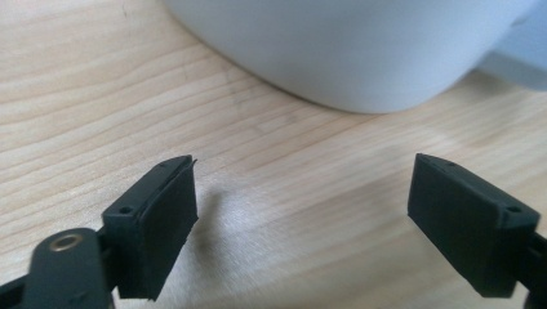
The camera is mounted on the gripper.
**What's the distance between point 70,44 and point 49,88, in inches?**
1

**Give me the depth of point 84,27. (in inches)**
6

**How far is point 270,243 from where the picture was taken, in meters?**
0.11

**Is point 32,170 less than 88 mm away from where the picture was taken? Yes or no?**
No

